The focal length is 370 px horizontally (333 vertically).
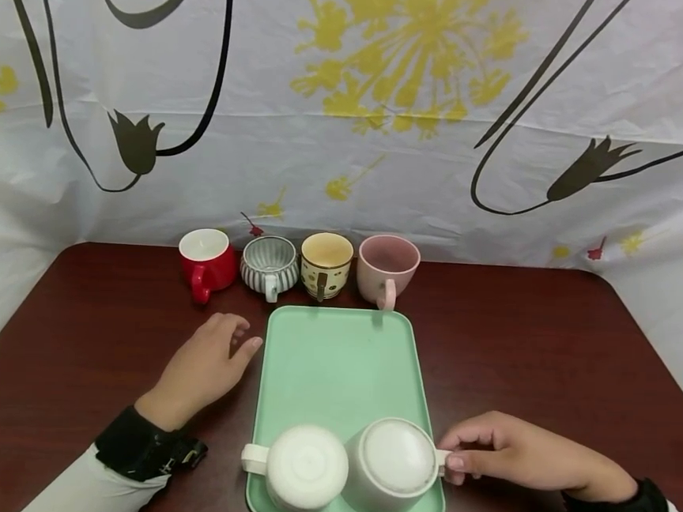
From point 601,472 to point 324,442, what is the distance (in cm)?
24.8

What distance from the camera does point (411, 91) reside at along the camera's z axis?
18.14 inches

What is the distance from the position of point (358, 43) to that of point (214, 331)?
388 mm

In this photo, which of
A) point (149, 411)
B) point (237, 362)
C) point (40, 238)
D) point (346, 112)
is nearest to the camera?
point (149, 411)

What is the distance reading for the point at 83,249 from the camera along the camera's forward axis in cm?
64.1

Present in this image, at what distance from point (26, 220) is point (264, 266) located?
0.375 metres

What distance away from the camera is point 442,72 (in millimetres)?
445

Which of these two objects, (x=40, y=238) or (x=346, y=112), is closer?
(x=346, y=112)

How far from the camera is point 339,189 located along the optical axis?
22.64 inches

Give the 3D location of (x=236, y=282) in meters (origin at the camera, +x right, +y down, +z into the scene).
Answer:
(-0.184, 0.053, 0.633)

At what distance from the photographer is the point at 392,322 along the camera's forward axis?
58.8 centimetres

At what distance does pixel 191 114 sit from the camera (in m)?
0.447

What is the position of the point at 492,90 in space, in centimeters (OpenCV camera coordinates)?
(17.5, -21.6, 46.5)

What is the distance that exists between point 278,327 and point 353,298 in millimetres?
157

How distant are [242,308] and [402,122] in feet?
1.243

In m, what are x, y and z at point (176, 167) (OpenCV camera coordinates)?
(-0.237, -0.142, 0.514)

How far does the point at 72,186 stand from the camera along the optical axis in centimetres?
54.5

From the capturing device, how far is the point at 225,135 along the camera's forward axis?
0.475 metres

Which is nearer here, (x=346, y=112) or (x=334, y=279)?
(x=346, y=112)

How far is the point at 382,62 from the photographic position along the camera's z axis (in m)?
0.426

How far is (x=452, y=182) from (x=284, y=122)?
0.855 ft

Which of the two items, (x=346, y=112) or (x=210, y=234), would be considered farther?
(x=210, y=234)

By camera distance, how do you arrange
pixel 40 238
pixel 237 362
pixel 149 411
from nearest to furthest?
pixel 149 411 → pixel 237 362 → pixel 40 238
